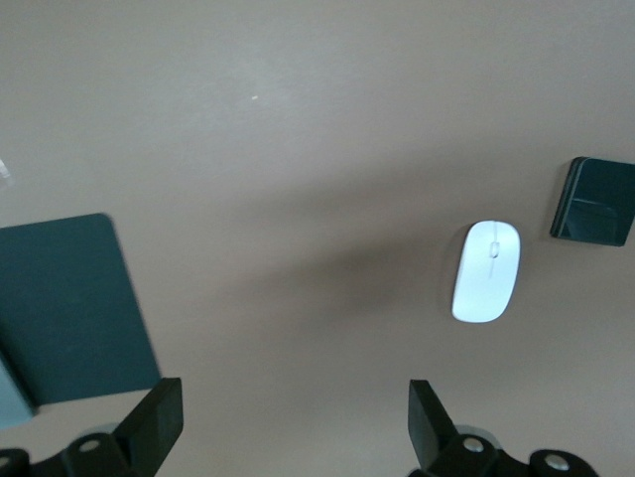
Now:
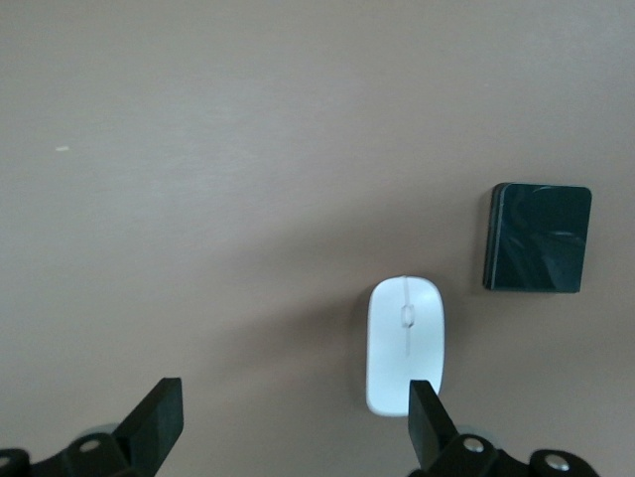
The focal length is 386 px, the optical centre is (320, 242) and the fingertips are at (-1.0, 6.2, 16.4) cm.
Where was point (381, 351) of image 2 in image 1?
[471, 273]
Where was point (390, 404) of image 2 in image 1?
[468, 314]
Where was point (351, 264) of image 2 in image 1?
[444, 207]
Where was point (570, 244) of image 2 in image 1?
[624, 209]
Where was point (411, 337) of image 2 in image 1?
[494, 265]
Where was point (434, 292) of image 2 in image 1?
[515, 235]
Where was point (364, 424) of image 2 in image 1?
[446, 326]
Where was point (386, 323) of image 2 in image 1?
[477, 253]
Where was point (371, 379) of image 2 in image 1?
[458, 292]
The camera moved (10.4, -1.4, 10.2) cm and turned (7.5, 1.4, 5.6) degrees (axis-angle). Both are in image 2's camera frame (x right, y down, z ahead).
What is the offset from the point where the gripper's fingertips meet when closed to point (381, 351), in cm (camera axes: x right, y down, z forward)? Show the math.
In image 1: (471, 273)
Lens distortion: small
Corrected for the turn = (471, 273) rotated by (-7.5, -1.4, -5.6) degrees = (467, 309)
Parallax in x = 467 − 381 = 86 px
Pixels from centre = 467 − 320 = 147 px
Depth = (focal length × move right − pixels from centre × move ahead) ÷ parallax = (386 × 10.4 − 147 × 10.2) ÷ 86 = (4014.4 − 1499.4) ÷ 86 = 2515 ÷ 86 = 29.2 cm
Right of the camera = (x − centre x) × depth ÷ focal length = (381 − 320) × 29.2 ÷ 386 = 4.6 cm
Down from the camera = (y − centre y) × depth ÷ focal length = (351 − 242) × 29.2 ÷ 386 = 8.2 cm
From the fingertips = (right, down, depth) − fingertips = (4.6, 8.2, 29.2) − (-1.0, 6.2, 16.4) = (5.6, 2.0, 12.8) cm
If I closed now, would that point be between the fingertips? no
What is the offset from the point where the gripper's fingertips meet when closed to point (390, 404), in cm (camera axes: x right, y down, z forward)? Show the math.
In image 1: (468, 314)
Lens distortion: small
Corrected for the turn = (468, 314) rotated by (-7.5, -1.4, -5.6) degrees = (471, 352)
Parallax in x = 471 − 390 = 81 px
Pixels from centre = 471 − 320 = 151 px
Depth = (focal length × move right − pixels from centre × move ahead) ÷ parallax = (386 × 10.4 − 151 × 10.2) ÷ 81 = (4014.4 − 1540.2) ÷ 81 = 2474.2 ÷ 81 = 30.5 cm
Right of the camera = (x − centre x) × depth ÷ focal length = (390 − 320) × 30.5 ÷ 386 = 5.5 cm
Down from the camera = (y − centre y) × depth ÷ focal length = (404 − 242) × 30.5 ÷ 386 = 12.8 cm
From the fingertips = (right, down, depth) − fingertips = (5.5, 12.8, 30.5) − (-1.0, 6.2, 16.4) = (6.5, 6.6, 14.1) cm
If I closed now, would that point be between the fingertips? no
